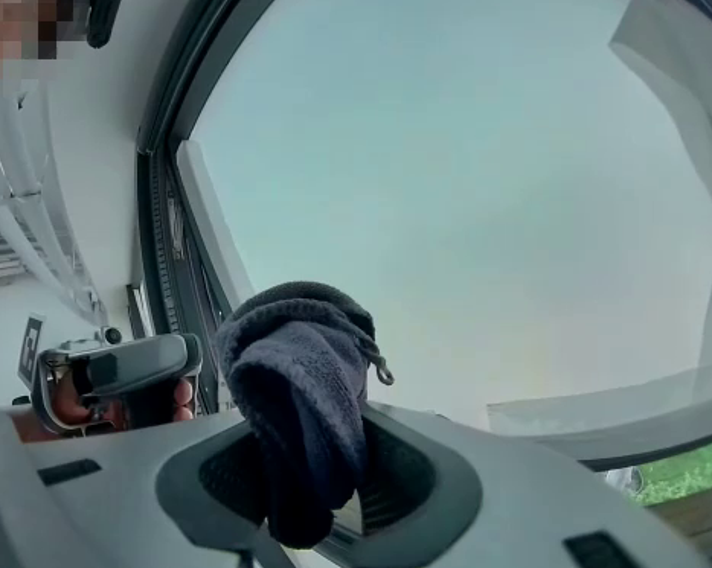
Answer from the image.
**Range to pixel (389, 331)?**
29.4 centimeters

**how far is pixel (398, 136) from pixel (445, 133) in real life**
4.9 centimeters

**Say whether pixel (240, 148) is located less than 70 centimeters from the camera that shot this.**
yes

